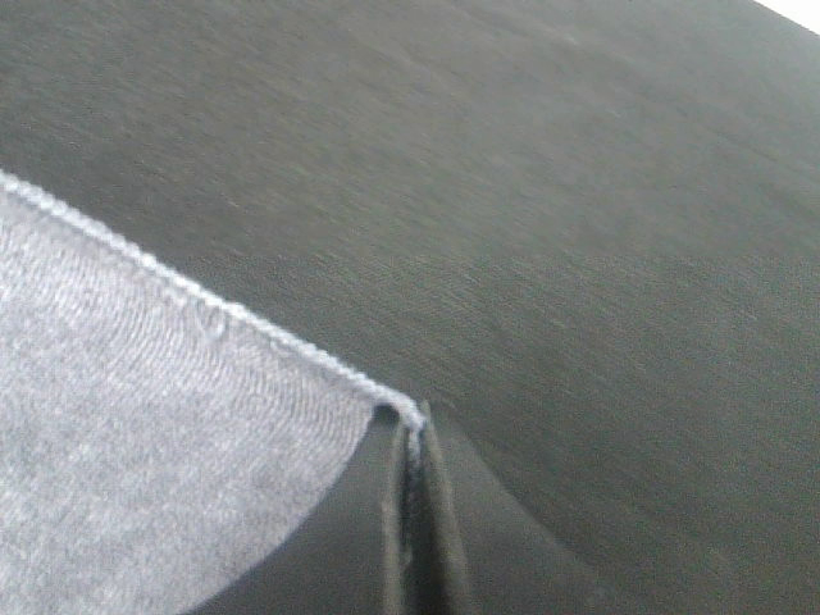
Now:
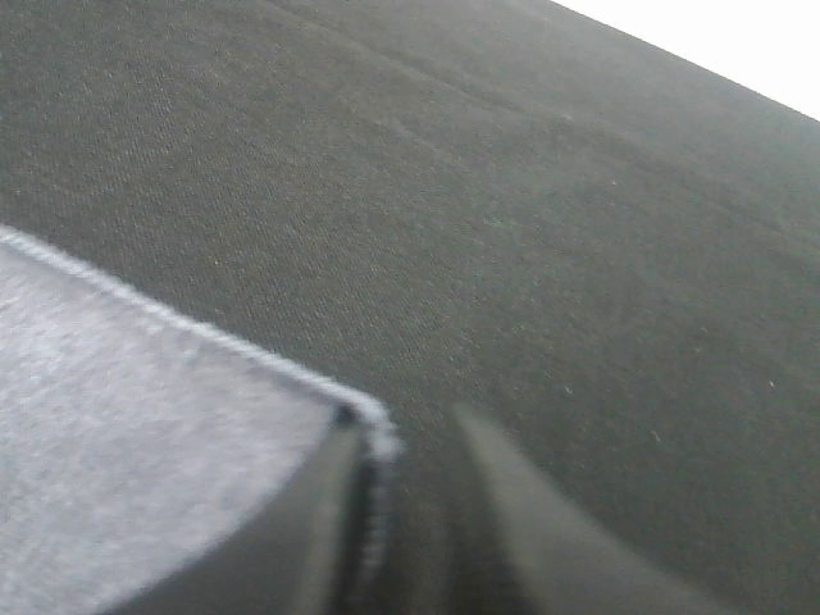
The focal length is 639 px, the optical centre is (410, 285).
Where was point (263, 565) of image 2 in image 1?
on the gripper
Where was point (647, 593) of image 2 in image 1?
on the gripper
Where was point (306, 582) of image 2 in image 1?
on the gripper
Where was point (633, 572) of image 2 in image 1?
on the gripper
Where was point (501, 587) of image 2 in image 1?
on the gripper
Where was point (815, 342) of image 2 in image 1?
[785, 274]
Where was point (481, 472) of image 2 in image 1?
on the gripper
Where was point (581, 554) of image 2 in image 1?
on the gripper
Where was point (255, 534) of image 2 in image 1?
on the gripper
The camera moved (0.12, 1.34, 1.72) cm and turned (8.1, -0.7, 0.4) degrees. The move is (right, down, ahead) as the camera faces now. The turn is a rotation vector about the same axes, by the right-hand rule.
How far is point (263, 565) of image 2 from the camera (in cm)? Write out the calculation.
In image 1: it moves with the camera, so can't triangulate
Depth by eye ~ 6.9 cm
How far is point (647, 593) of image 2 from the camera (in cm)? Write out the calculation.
In image 1: it moves with the camera, so can't triangulate
Depth by eye ~ 6.4 cm
